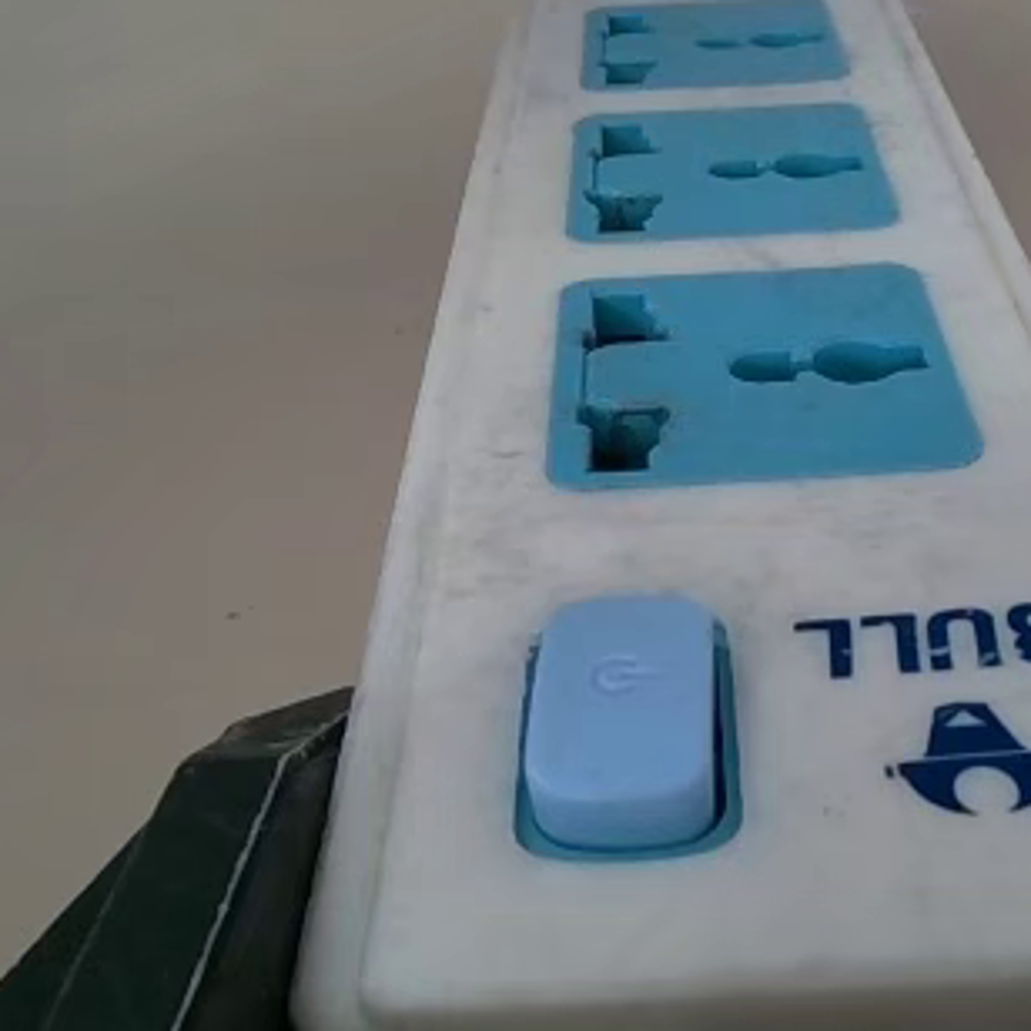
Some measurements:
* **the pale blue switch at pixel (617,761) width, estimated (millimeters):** 11
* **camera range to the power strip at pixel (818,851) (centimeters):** 7.2
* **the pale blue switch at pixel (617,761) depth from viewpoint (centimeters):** 7.3
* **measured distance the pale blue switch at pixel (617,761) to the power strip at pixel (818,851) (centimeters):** 1.2
